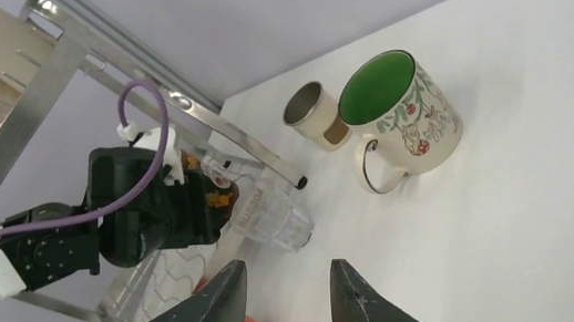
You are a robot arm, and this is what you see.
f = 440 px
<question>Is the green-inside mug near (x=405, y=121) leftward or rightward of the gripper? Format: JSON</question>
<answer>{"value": "right"}</answer>
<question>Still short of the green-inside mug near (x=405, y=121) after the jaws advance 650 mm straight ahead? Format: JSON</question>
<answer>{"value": false}</answer>
